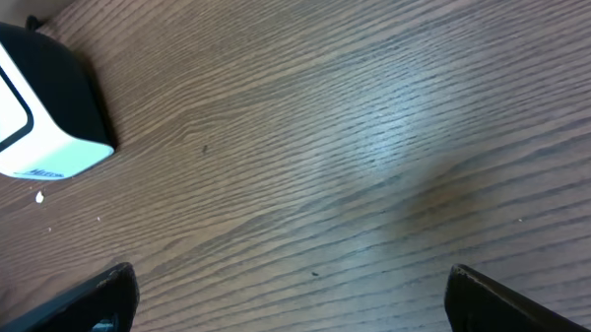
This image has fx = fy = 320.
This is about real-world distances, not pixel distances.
Distance of point (433, 170) relative to point (179, 239)? Round it. 21 cm
Distance of point (23, 235) relative to point (412, 41)? Round it. 44 cm
Distance of point (544, 61) relative to point (533, 285)? Round it. 13 cm
